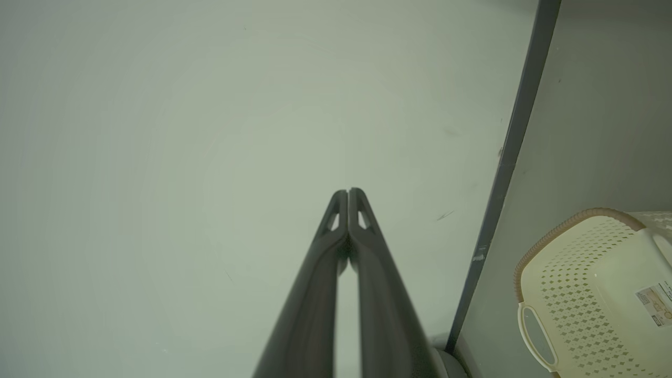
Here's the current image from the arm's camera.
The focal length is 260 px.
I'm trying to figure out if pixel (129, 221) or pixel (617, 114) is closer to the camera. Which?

pixel (617, 114)

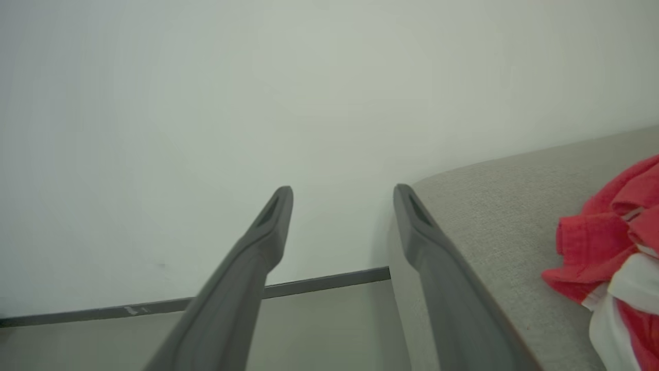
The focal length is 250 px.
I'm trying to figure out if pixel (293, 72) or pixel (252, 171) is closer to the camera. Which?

pixel (293, 72)

